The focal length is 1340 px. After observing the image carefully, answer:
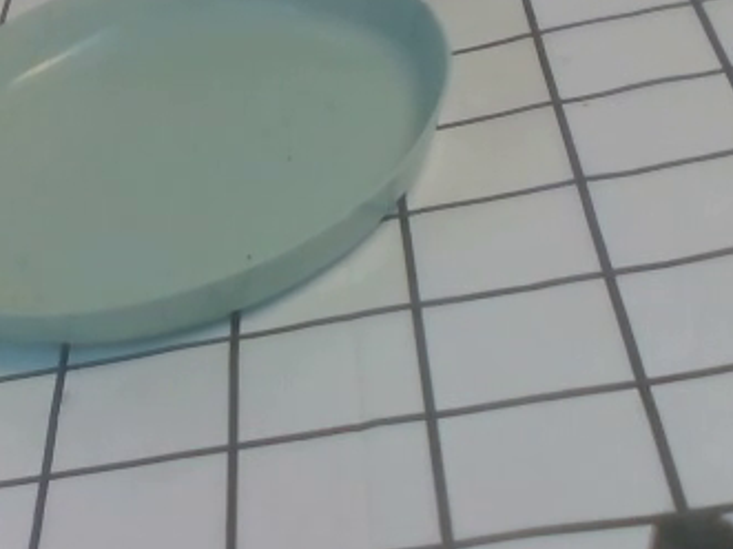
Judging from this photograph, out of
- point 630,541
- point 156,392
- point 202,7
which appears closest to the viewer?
point 630,541

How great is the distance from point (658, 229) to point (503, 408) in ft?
0.254

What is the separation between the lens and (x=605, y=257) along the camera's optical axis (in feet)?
1.209

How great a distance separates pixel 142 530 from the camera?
31.7 cm

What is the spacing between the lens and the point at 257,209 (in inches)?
15.90

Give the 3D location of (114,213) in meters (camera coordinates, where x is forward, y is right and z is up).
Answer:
(0.415, -0.078, 0.019)

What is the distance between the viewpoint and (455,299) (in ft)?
1.198

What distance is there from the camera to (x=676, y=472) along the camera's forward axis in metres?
0.303

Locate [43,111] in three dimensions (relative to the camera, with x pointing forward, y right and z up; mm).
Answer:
(471, -114, 58)

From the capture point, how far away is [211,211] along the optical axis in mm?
407

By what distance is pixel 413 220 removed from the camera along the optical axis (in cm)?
39.7

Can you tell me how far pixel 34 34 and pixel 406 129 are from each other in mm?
158

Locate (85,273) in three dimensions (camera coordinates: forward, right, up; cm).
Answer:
(39.3, -8.3, 0.1)

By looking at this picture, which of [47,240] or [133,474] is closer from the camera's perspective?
[133,474]

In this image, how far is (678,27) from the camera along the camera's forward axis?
0.456 meters

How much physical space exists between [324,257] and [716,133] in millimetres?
120

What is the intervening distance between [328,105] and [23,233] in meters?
0.107

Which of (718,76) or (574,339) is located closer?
(574,339)

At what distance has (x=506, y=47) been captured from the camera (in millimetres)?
465

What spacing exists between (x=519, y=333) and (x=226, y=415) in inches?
3.07

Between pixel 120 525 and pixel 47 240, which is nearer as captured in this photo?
pixel 120 525

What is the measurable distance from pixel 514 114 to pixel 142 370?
14.9 cm

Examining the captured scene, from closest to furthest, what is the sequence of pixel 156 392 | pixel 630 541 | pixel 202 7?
pixel 630 541, pixel 156 392, pixel 202 7
